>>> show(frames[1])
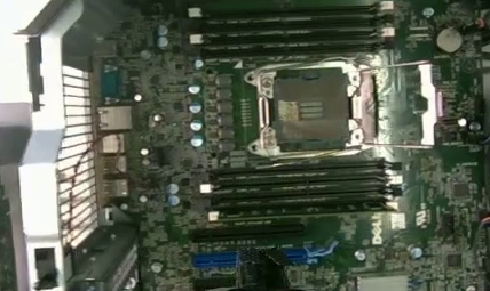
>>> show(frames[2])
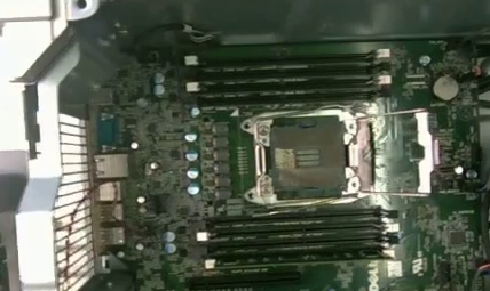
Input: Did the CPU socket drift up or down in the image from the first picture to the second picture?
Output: down
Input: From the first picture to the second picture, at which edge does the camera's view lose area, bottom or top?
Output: bottom
